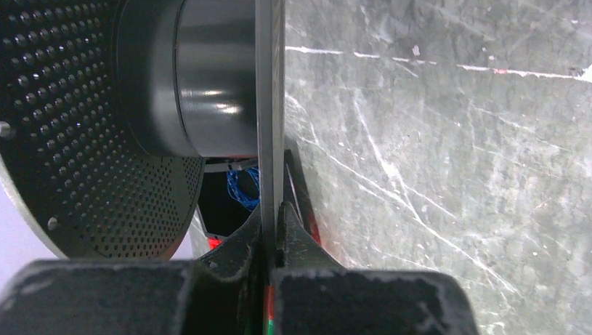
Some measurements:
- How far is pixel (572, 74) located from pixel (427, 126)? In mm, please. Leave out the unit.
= 107
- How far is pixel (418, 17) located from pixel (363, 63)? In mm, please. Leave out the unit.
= 64
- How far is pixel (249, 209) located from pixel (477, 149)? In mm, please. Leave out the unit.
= 346
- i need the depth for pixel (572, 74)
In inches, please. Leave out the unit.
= 8.8
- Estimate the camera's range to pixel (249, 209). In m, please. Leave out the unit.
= 0.516
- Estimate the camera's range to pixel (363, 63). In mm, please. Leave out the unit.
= 320
